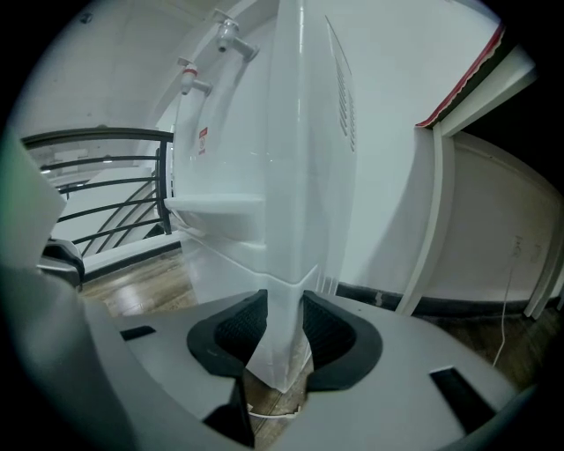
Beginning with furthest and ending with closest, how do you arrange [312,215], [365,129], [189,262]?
[365,129]
[189,262]
[312,215]

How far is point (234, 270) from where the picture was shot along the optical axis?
0.129 meters

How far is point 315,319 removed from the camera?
8.7 cm

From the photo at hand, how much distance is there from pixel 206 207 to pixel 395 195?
51.4 cm

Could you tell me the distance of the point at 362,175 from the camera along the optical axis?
39.6 cm

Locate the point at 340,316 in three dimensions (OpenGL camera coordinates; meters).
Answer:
(0.033, -0.051, -0.066)

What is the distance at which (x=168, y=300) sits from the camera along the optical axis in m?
0.461

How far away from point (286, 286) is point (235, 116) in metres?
0.192

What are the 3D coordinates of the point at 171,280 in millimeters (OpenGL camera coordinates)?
(-639, -289, -594)

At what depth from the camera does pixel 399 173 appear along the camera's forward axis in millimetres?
337

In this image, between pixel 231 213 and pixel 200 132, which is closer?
pixel 231 213

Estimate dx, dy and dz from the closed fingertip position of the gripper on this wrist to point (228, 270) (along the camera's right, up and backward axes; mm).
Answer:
(-53, 8, -29)

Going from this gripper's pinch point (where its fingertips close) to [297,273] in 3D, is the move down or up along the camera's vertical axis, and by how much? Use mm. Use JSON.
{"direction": "up", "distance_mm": 19}

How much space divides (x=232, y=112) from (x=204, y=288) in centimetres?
27.2

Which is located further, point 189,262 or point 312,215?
point 189,262

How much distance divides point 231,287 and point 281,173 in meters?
0.132

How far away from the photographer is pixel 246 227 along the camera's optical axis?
10.6cm

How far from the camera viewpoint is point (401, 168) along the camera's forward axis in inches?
13.02

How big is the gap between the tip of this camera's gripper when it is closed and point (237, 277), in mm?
47

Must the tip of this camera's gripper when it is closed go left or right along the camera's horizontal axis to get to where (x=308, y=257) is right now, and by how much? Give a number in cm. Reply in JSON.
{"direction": "right", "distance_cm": 2.7}

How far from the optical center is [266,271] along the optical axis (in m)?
0.108

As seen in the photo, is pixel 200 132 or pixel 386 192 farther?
pixel 386 192

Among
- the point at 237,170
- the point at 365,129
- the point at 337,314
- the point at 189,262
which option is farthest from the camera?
the point at 365,129

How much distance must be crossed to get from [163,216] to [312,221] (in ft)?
4.508

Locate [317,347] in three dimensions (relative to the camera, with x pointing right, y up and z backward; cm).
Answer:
(2.6, -9.2, -8.2)

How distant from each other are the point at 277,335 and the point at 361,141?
55.5 centimetres

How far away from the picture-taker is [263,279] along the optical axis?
0.362 ft
